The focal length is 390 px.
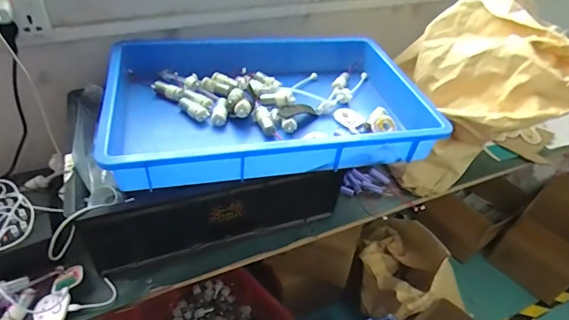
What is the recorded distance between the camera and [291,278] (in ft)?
3.999

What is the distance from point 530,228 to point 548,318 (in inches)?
14.04

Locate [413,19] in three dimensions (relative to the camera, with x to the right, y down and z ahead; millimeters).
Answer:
(386, -420, 1166)

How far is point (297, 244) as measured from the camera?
0.773 metres

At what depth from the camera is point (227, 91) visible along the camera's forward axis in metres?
0.793

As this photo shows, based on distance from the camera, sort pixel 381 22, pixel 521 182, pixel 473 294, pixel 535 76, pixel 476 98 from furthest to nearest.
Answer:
pixel 521 182
pixel 473 294
pixel 381 22
pixel 476 98
pixel 535 76

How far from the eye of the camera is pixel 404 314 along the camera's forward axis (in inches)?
44.85

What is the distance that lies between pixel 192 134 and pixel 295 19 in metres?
0.432

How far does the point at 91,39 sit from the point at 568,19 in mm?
1826

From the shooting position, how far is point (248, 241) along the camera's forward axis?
75.6 cm

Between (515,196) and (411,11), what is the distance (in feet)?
3.794

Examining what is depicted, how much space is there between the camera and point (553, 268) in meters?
1.603

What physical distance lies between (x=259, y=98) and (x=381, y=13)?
21.59 inches

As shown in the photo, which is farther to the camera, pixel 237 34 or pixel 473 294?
pixel 473 294

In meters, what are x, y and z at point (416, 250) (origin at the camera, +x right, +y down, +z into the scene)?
(0.427, 0.292, 1.262)

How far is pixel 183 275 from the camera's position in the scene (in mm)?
696

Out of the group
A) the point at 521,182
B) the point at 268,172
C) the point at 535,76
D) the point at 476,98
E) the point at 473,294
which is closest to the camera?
the point at 268,172

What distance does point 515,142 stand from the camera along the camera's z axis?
1076mm

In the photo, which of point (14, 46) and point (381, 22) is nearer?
point (14, 46)

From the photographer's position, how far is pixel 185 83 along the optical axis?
80.6 centimetres

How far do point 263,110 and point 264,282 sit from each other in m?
0.857

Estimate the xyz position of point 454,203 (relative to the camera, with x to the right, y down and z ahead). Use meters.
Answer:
(0.708, 0.180, 1.630)

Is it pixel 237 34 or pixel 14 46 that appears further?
pixel 237 34
